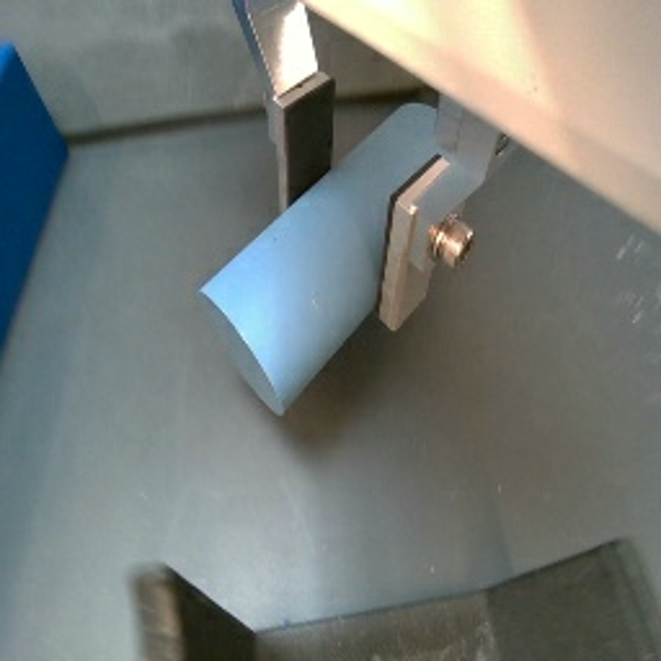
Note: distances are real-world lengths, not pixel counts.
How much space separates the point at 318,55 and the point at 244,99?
4.8cm

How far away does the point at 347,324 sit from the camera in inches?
5.06

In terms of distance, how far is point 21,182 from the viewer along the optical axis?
20.1 cm

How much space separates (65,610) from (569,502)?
0.562 ft

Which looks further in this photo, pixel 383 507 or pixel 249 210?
pixel 249 210

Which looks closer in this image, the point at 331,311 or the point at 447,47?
the point at 447,47

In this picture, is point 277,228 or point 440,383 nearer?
point 277,228

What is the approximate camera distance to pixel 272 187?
218 mm

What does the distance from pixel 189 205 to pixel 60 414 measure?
0.099 meters

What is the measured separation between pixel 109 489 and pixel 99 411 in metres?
0.027

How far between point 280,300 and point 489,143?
0.062 meters

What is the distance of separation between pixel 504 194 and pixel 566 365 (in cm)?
7.7

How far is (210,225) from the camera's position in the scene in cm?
20.8

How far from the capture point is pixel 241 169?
8.90 inches

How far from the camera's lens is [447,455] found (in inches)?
5.80

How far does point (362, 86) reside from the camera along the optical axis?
0.238 m

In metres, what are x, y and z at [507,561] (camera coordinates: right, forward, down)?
(0.060, 0.130, 0.056)

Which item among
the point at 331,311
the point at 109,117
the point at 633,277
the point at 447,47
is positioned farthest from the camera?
the point at 109,117

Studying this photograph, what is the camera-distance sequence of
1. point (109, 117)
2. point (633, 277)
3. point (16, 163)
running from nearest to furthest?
point (633, 277)
point (16, 163)
point (109, 117)

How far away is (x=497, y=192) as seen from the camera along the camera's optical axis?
0.206 meters

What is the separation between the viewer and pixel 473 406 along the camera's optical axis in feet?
0.508

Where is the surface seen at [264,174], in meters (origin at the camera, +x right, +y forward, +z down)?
(-0.032, 0.223, -0.066)

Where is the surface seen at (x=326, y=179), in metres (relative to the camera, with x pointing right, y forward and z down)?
(0.001, 0.139, -0.040)
